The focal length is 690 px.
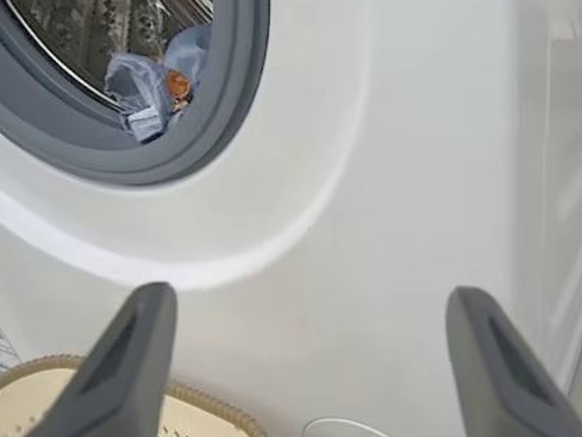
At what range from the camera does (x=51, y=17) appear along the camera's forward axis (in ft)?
1.770

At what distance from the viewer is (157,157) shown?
439 mm

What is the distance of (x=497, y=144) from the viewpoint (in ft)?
0.936

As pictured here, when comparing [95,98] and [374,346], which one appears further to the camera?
[95,98]

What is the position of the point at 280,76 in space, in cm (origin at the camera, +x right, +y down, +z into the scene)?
(-0.5, -7.4, 35.4)

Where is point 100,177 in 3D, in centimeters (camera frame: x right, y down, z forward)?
(-13.1, -2.9, 47.8)

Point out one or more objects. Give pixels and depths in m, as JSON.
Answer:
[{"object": "white washing machine", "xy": [405, 150], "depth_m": 0.312}]

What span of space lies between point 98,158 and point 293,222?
0.161 metres

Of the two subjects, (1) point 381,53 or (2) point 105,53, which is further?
(2) point 105,53

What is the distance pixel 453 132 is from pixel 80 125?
301mm

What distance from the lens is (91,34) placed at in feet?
1.819

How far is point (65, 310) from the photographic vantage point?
22.43 inches

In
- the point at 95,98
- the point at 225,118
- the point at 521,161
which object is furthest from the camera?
the point at 95,98

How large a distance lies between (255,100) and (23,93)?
0.719 feet

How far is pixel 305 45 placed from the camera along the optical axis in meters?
0.333

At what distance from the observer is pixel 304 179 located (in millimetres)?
378

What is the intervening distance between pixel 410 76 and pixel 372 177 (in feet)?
0.189

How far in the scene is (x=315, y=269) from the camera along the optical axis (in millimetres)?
388
